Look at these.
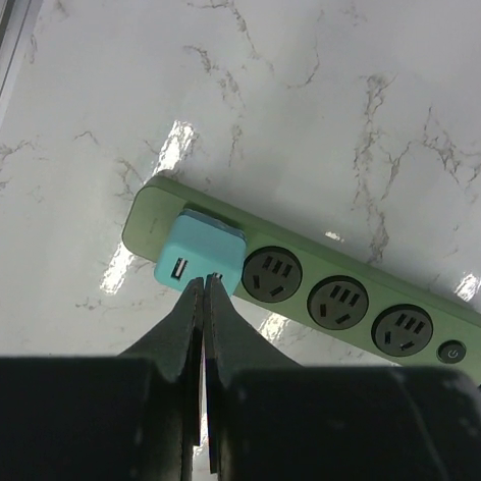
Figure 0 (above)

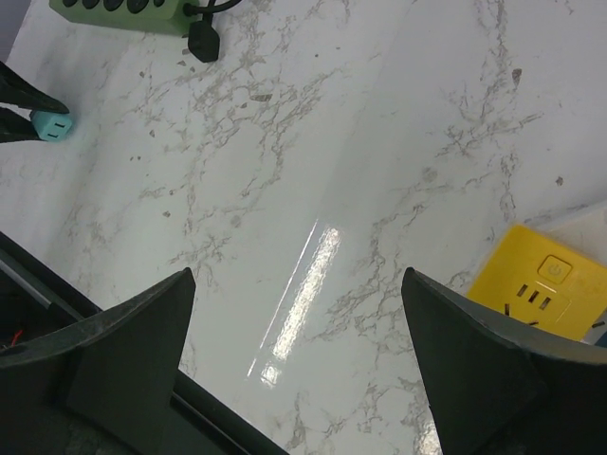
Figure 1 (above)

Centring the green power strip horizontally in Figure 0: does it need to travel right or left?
left

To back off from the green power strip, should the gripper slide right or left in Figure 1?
right

